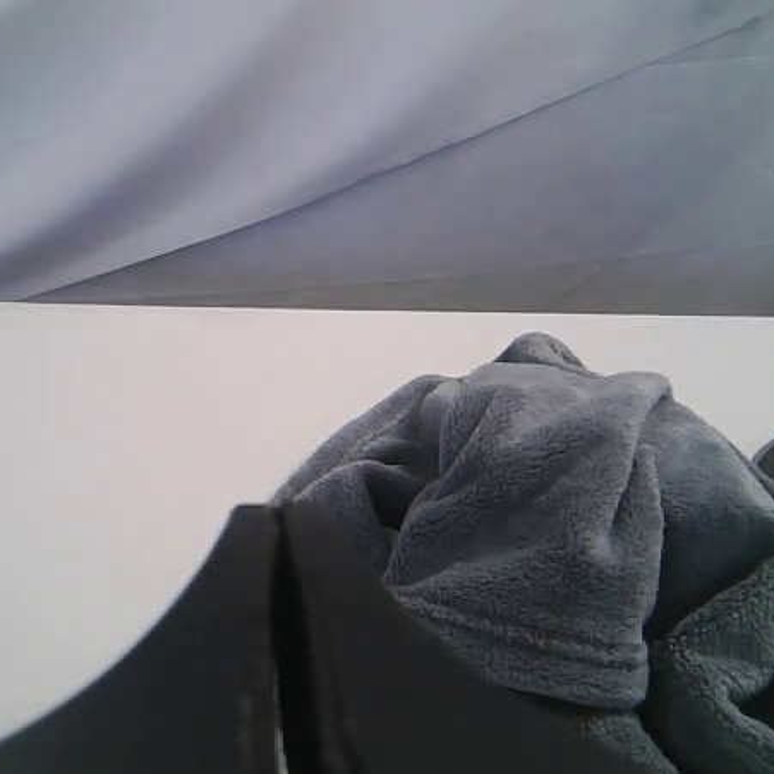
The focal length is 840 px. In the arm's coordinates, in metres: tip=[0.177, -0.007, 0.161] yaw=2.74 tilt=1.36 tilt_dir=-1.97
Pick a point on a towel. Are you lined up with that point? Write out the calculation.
Towel: at (550, 517)
Where the gripper would land if lowered vertically: below the image
Gap right in the image ~ 0.100 m
Gap up in the image ~ 0.143 m
Image right, in the arm's axes = (cos(yaw), sin(yaw)) = (cos(2.74), sin(2.74)) = (-0.920, 0.391)
Image up, in the arm's axes = (-sin(yaw), cos(yaw)) = (-0.391, -0.920)
Move = gap right * image right + gap up * image up = 0.100 * (-0.920, 0.391) + 0.143 * (-0.391, -0.920) = (-0.148, -0.092) m
Target = tip + move = (0.177, -0.007) + (-0.148, -0.092) = (0.029, -0.099) m
Length of the move = sqrt((-0.148)**2 + (-0.092)**2) = 0.174 m
Lined up (within 0.02 m)? 0.174 >= 0.02, so no
